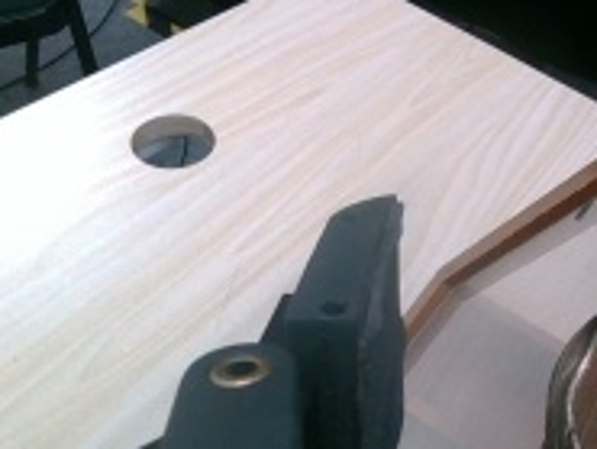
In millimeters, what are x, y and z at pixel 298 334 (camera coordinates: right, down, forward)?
(0, 12, 78)

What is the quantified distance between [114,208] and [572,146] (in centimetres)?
30.7

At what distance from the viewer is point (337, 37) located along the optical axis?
55.0cm

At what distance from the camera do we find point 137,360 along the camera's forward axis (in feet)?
1.180

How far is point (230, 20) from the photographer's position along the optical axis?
0.555m

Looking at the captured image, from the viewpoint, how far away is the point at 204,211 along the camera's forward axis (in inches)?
16.69

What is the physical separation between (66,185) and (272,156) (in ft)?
0.392

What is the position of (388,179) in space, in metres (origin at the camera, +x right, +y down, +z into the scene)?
(0.058, -0.029, 0.448)

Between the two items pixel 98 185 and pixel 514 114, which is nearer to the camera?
pixel 98 185

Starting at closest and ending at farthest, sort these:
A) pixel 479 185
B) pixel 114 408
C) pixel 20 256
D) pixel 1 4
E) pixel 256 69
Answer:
pixel 114 408
pixel 20 256
pixel 479 185
pixel 256 69
pixel 1 4

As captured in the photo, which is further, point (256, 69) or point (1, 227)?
point (256, 69)

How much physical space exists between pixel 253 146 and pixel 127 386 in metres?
0.175

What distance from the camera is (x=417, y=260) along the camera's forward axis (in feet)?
1.330

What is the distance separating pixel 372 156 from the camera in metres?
0.461

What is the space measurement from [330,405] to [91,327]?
1.024 ft

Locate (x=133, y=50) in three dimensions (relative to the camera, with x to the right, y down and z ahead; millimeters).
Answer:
(-345, -376, 1591)

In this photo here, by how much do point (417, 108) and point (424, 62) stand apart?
0.186 ft

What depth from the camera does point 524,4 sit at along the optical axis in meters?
0.965

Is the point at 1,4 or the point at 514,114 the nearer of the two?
the point at 514,114

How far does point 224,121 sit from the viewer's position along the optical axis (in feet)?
1.567

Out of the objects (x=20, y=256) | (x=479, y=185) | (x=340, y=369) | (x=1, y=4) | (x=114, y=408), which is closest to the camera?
(x=340, y=369)

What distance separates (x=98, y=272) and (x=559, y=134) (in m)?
0.321

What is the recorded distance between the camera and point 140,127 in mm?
470
